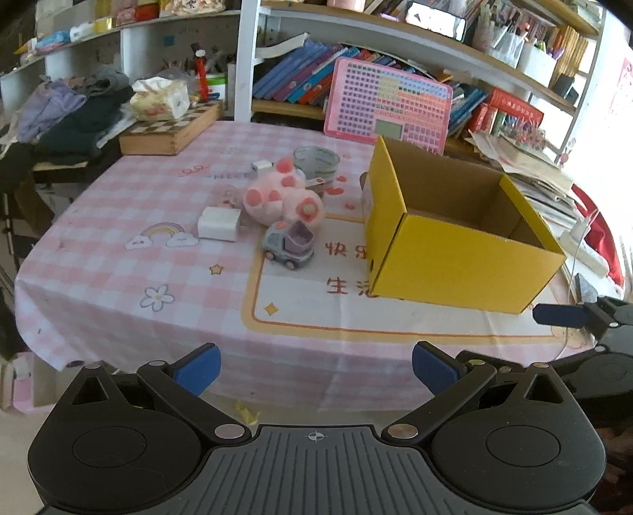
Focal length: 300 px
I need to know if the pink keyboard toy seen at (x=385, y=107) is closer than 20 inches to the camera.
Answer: no
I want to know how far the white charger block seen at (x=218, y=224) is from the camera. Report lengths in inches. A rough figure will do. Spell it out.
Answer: fourteen inches
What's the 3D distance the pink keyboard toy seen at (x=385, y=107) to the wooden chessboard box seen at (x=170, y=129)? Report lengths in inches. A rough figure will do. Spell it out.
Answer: twenty inches
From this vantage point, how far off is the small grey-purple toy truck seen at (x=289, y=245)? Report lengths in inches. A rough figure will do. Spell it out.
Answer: thirteen inches
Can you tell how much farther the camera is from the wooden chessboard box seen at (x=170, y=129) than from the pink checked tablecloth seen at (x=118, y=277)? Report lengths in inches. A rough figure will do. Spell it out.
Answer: eight inches
